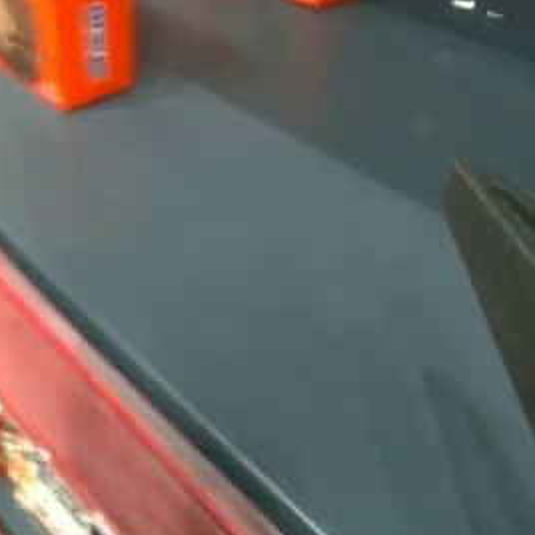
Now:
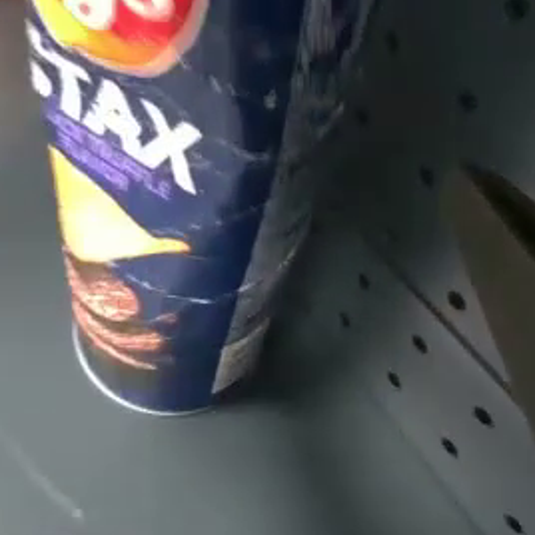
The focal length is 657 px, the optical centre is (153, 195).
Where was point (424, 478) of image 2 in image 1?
out of view
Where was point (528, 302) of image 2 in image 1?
on the gripper
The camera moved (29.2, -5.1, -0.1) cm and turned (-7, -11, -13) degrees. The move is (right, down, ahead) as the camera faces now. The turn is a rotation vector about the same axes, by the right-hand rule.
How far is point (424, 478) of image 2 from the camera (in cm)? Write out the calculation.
Match in image 1: out of view, so can't triangulate
Estimated depth ≈ 23.1 cm
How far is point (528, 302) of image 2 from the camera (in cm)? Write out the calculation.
Match in image 1: it moves with the camera, so can't triangulate
Estimated depth ≈ 9.4 cm
